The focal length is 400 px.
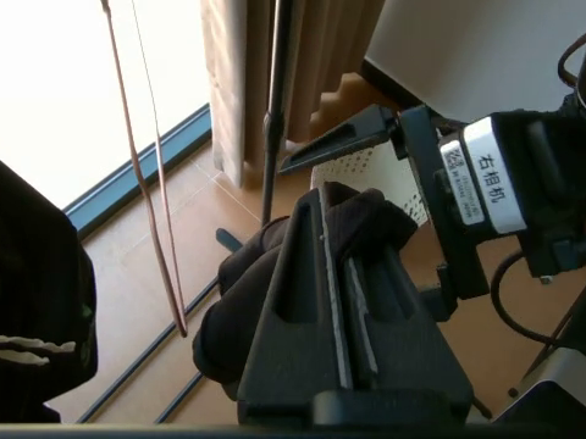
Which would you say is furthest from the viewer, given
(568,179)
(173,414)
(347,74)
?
(347,74)

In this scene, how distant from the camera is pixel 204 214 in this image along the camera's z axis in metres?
1.373

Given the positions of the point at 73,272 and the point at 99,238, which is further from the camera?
the point at 99,238

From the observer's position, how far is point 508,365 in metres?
1.232

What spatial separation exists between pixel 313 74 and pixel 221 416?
102.7 cm

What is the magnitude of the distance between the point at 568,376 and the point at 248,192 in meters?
1.131

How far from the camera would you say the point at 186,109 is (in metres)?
1.509

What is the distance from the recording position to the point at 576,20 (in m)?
1.056

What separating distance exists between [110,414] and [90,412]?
50 mm

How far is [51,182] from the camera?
1.316m

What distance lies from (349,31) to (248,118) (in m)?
0.473

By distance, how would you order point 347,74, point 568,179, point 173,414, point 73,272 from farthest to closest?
point 347,74
point 173,414
point 73,272
point 568,179

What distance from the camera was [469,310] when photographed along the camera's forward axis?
51.27 inches

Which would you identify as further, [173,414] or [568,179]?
[173,414]

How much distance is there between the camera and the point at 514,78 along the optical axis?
4.172ft

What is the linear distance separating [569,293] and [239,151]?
122.7cm

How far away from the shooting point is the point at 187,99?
4.968ft

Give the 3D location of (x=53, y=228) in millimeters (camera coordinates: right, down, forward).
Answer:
(-292, 11, 487)

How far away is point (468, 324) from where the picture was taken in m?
1.280

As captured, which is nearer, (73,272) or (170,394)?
(73,272)

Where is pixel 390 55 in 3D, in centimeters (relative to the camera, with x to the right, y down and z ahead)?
(37.8, -64.2, 154.3)

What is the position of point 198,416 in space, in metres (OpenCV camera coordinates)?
(-0.263, 0.548, 1.104)

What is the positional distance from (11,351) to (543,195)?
1.469 feet
